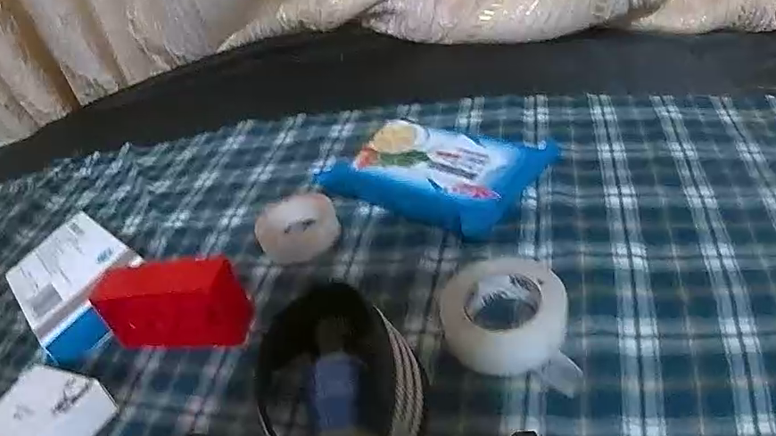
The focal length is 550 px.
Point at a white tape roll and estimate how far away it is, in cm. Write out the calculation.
Location: (298, 230)
Endpoints: (259, 243), (335, 216)
Size in pixels = √((335 − 259)² + (243 − 216)²) = 81 px
Real size ≈ 3.6 cm
Distance = focal length × real size / size in pixels = 550 × 3.6 / 81 = 24.4 cm
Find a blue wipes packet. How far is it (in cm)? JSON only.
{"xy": [457, 182], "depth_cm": 21.9}
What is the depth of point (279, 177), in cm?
30.0
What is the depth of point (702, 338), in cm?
16.1
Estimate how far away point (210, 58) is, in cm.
46.3
